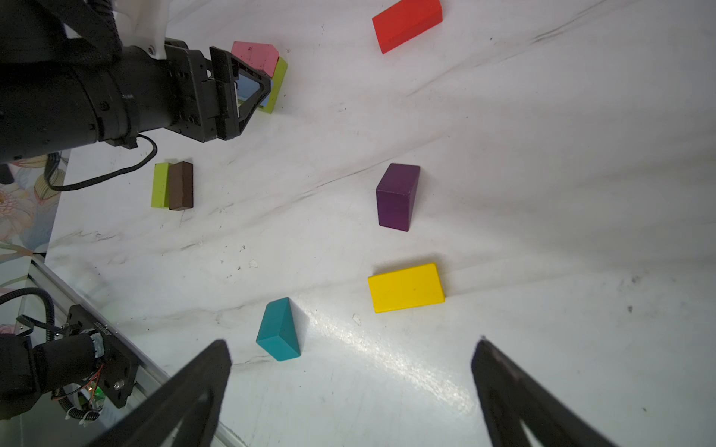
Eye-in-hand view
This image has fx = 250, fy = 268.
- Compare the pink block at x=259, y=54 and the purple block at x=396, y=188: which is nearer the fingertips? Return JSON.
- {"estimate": "purple block"}
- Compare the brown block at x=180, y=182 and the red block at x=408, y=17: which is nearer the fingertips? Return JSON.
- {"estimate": "red block"}
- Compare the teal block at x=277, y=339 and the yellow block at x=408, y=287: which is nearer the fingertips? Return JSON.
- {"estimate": "yellow block"}
